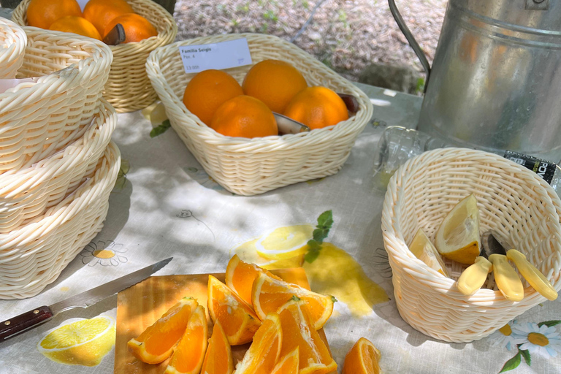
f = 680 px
From the image, estimate how long the price tag card at column 215, row 55 really is.
It measures roughly 8.7 cm.

Please check if the whole orange at column 274, row 83's width goes beyond 20 cm. Yes or no?
No.

Longest visible extent of the orange slice at column 283, row 294?
Estimated 7.3 cm.

For my lab report, what is the width of the wicker basket at column 258, row 152?
It's about 22.8 cm across.

Estimate the distance between the camera and the wicker basket at column 258, row 152.
70.2 cm from the camera.

How distant is the whole orange at column 274, row 83 from the orange slice at column 283, row 294?
Around 30.6 cm.

